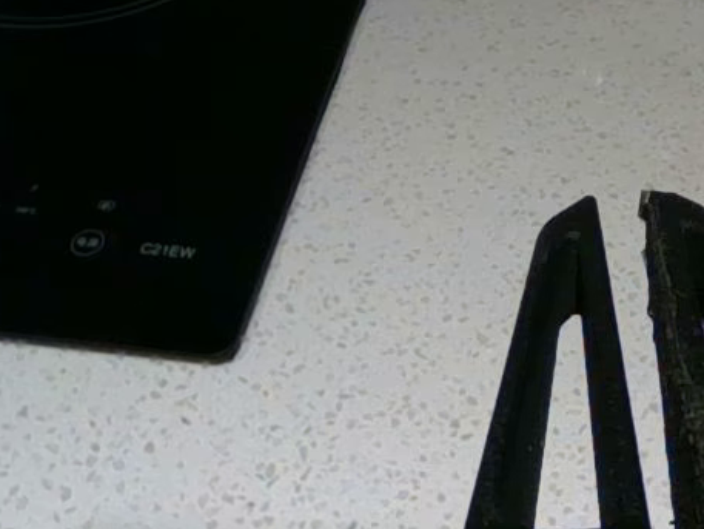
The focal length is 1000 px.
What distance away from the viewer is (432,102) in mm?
432

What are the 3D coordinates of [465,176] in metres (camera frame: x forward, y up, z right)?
(0.404, 0.036, 0.046)

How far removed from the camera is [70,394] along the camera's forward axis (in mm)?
371

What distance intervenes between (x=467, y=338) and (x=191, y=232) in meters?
0.118

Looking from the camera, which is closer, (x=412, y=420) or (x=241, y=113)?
(x=412, y=420)

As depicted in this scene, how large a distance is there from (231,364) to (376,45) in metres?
0.172

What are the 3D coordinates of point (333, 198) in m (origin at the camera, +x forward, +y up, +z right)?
(0.407, 0.026, -0.006)

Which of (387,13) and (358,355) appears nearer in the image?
(358,355)

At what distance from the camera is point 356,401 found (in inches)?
13.77

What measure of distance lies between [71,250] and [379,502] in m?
0.160

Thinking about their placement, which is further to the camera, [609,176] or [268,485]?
[609,176]

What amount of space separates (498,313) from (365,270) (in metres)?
0.055

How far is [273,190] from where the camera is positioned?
1.344 feet

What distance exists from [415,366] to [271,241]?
0.079 m

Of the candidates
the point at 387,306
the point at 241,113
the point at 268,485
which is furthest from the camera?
the point at 241,113

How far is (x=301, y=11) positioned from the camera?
18.70 inches

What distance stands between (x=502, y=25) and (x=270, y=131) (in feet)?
0.390

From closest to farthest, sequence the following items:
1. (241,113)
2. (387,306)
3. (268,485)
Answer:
(268,485) < (387,306) < (241,113)

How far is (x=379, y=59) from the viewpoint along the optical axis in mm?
453

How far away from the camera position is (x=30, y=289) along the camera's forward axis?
397 mm

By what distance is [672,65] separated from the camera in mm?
426

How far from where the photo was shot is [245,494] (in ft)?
1.104

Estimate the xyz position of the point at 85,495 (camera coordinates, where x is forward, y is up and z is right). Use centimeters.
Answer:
(34.6, -7.5, -8.4)
